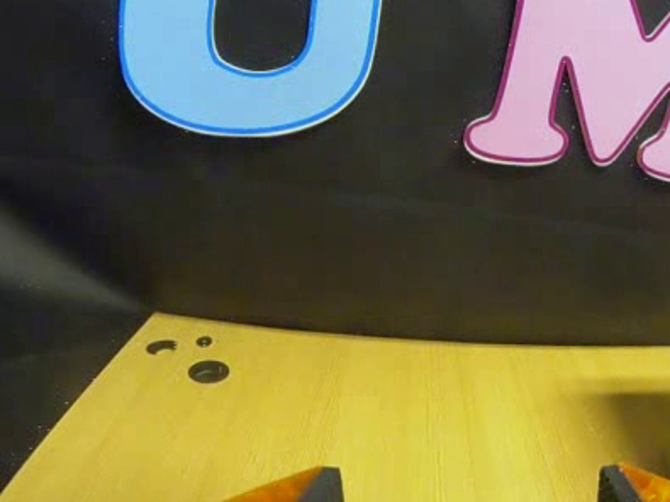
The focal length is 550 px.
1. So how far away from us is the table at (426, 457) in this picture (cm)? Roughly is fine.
The table at (426, 457) lies at roughly 54 cm from the camera.
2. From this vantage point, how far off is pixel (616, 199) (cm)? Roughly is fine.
From the lens, pixel (616, 199) is about 57 cm away.
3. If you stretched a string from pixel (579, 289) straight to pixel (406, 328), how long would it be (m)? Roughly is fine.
The 3D distance between pixel (579, 289) and pixel (406, 328) comes to 0.24 m.
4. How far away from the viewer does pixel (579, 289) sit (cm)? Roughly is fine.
Relative to the camera, pixel (579, 289) sits at a depth of 65 cm.
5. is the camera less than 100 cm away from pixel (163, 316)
yep
